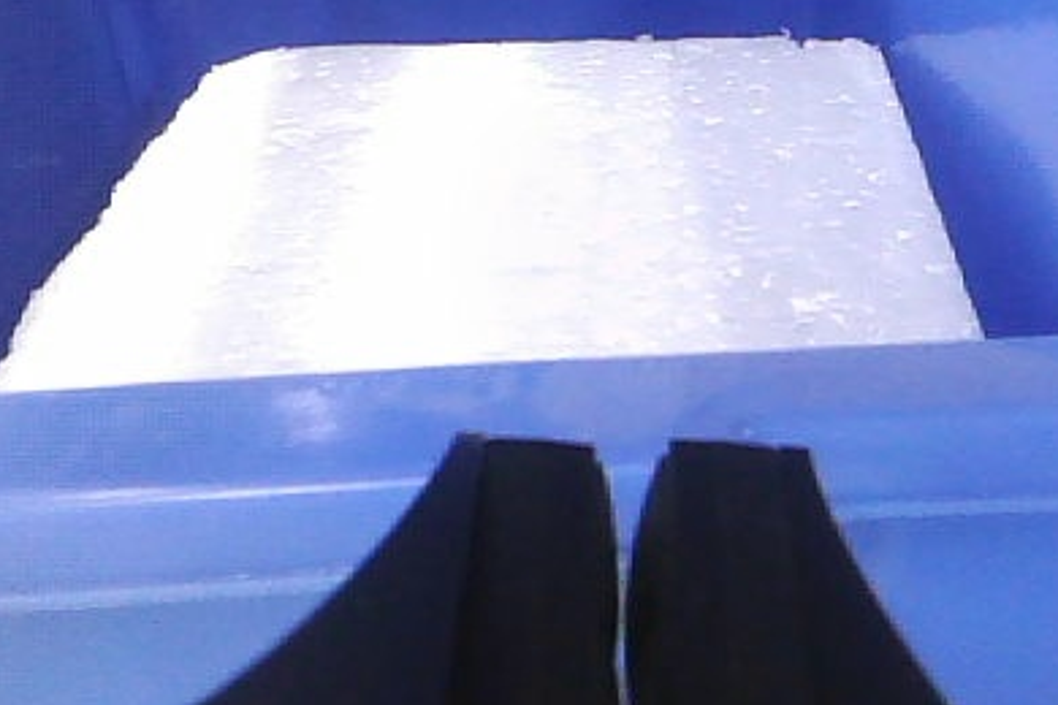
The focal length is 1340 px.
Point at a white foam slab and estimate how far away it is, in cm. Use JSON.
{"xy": [514, 191], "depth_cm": 39.8}
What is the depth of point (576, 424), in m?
0.160
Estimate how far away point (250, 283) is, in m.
0.361
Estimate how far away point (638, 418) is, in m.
0.159
